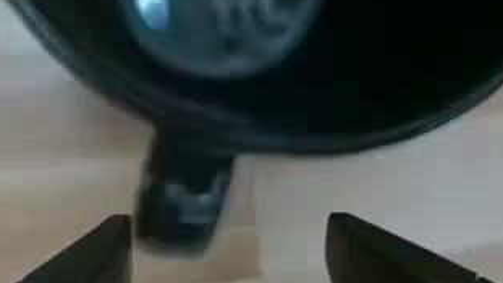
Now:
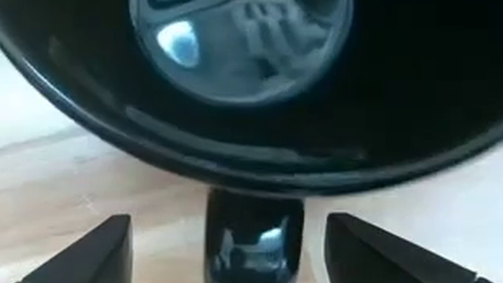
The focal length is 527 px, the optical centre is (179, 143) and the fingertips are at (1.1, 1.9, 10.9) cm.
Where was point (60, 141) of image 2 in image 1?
[21, 65]
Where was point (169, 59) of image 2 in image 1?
[140, 20]
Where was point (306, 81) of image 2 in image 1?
[266, 62]
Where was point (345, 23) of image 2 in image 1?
[309, 16]
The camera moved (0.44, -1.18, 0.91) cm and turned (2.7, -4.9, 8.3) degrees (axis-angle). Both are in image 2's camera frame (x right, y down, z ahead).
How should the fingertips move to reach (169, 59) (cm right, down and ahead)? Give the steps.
Match in image 1: (140, 20)
Lens distortion: small
With the camera's turn undone = (140, 20) rotated by (-2.7, 4.9, -8.3) degrees = (170, 50)
Shift in y = 50 − 59 = -9 px, too small to triangulate
Estimated depth ≈ 15.1 cm
Right of the camera = (x − centre x) × depth ÷ focal length = (169 − 179) × 15.1 ÷ 527 = -0.3 cm
Down from the camera = (y − centre y) × depth ÷ focal length = (59 − 143) × 15.1 ÷ 527 = -2.4 cm
From the fingertips = (right, down, depth) − fingertips = (-0.3, -2.4, 15.1) − (1.1, 1.9, 10.9) = (-1.4, -4.3, 4.2) cm
Between the fingers? no
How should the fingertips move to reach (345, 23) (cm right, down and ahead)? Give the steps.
Match in image 1: (309, 16)
Lens distortion: small
With the camera's turn undone = (309, 16) rotated by (-2.7, 4.9, -8.3) degrees = (338, 18)
Shift in x = 338 − 345 = -7 px, too small to triangulate
Estimated depth ≈ 14.9 cm
Right of the camera = (x − centre x) × depth ÷ focal length = (345 − 179) × 14.9 ÷ 527 = 4.7 cm
Down from the camera = (y − centre y) × depth ÷ focal length = (23 − 143) × 14.9 ÷ 527 = -3.4 cm
From the fingertips = (right, down, depth) − fingertips = (4.7, -3.4, 14.9) − (1.1, 1.9, 10.9) = (3.6, -5.3, 4.0) cm
Between the fingers? no
